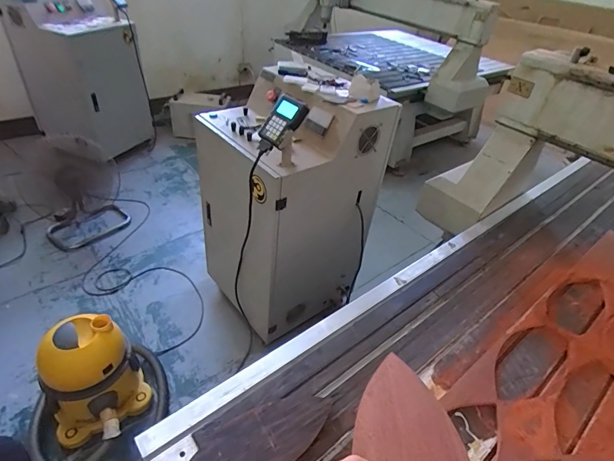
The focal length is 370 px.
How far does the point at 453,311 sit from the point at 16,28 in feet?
8.818

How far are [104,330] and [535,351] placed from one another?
1.351 m

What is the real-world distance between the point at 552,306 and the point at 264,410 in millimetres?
871

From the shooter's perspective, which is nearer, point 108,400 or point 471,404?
point 471,404

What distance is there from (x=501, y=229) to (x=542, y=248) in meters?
0.147

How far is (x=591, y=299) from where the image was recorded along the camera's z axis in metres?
1.130

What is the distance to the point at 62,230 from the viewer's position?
7.412ft

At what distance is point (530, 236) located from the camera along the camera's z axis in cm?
139.0

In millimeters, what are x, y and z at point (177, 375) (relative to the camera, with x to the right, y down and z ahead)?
(-563, 632, 1622)

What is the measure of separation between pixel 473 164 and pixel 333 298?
2.889 feet

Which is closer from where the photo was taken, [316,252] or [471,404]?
[471,404]

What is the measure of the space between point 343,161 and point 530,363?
81.4 cm

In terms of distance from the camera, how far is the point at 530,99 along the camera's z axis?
4.291 feet

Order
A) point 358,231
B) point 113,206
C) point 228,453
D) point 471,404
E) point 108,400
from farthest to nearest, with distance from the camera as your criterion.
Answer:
point 113,206, point 358,231, point 108,400, point 471,404, point 228,453

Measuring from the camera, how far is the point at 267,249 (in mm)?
1489

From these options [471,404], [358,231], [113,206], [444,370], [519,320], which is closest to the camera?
[471,404]

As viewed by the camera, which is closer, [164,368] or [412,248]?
[164,368]

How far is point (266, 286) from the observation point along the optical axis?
1.602 meters

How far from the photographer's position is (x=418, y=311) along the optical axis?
1033 millimetres

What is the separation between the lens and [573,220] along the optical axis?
1494 millimetres

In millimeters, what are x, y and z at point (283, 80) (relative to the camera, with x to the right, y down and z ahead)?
(-93, -590, 1467)

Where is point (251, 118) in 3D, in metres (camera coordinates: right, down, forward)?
(-0.225, -0.451, 1.496)

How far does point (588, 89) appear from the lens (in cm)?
116.8
